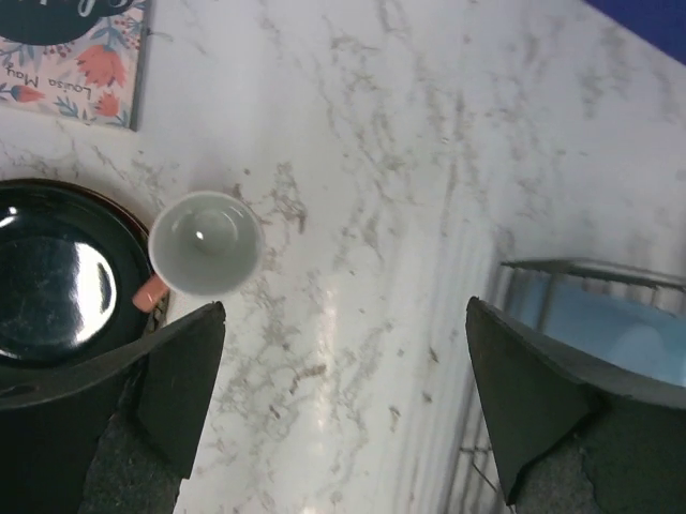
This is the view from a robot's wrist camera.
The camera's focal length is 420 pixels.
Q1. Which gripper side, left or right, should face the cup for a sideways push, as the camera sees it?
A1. left

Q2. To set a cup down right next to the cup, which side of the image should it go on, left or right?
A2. left

